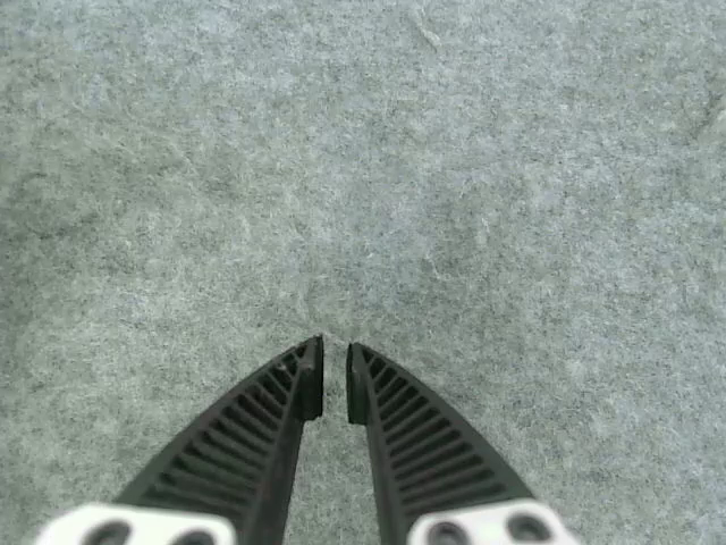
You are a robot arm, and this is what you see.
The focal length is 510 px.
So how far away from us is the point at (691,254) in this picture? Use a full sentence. The estimated depth of the point at (691,254) from the camera is 25.2 cm.
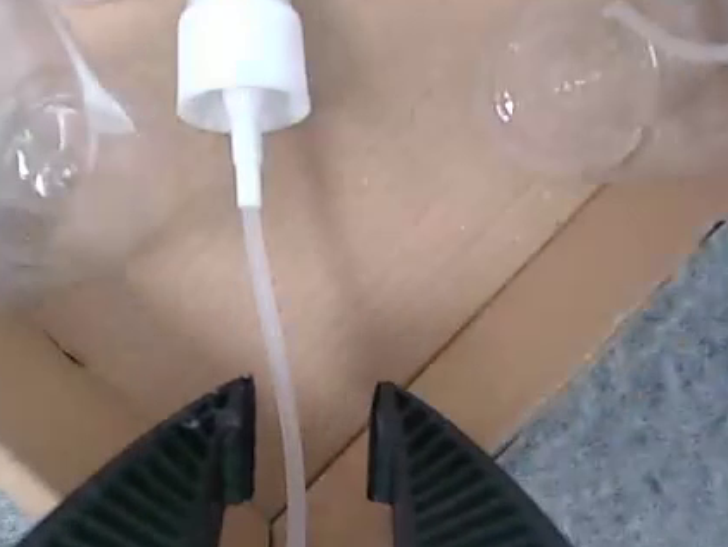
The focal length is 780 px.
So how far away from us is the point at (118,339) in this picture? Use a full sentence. The estimated depth of the point at (118,339) from the camera is 16.0 cm.
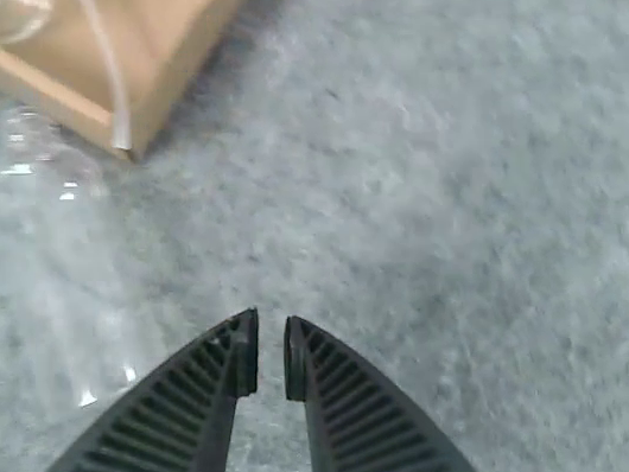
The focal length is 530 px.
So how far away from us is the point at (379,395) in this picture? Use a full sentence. The estimated depth of the point at (379,395) from the camera is 10.3 cm.
